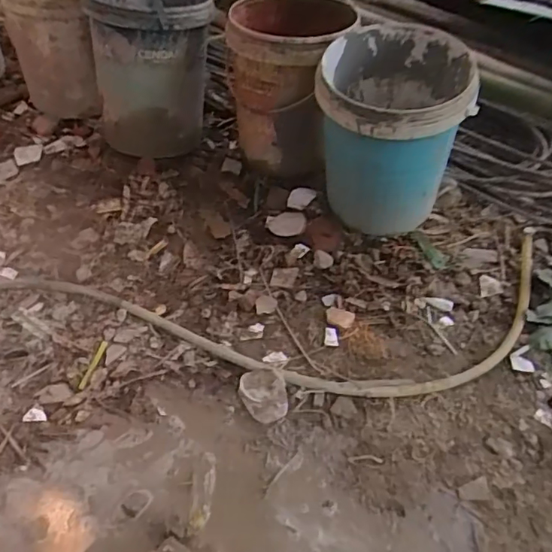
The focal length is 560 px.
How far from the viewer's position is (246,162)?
1.461m

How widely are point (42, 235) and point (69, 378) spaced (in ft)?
1.318

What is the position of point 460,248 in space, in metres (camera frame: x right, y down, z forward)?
(0.429, -0.064, 1.303)

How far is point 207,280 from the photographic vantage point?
1190 millimetres

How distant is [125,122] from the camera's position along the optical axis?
4.749ft

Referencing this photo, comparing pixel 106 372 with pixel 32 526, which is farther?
pixel 106 372

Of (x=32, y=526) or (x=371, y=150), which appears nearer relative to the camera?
(x=32, y=526)

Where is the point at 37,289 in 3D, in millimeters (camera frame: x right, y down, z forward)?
(-486, 27, 1140)

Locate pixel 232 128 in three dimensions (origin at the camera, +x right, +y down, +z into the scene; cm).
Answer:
(-12.2, -41.4, 157.7)

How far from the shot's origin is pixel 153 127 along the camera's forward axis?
4.720 feet

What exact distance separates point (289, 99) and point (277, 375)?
65.4 centimetres

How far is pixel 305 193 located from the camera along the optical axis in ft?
4.640

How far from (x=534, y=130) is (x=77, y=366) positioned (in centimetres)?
130.3

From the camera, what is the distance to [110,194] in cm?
137.1

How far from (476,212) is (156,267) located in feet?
2.602

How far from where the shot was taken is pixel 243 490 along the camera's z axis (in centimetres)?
88.3

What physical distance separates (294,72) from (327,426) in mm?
768

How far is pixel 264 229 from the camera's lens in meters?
1.321

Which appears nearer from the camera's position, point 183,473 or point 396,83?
point 183,473

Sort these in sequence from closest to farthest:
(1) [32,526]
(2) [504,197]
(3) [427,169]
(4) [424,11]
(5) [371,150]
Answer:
(1) [32,526]
(3) [427,169]
(5) [371,150]
(2) [504,197]
(4) [424,11]

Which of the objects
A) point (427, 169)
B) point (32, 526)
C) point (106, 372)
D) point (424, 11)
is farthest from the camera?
point (424, 11)

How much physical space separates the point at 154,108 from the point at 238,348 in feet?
2.154

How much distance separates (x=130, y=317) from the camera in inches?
43.84
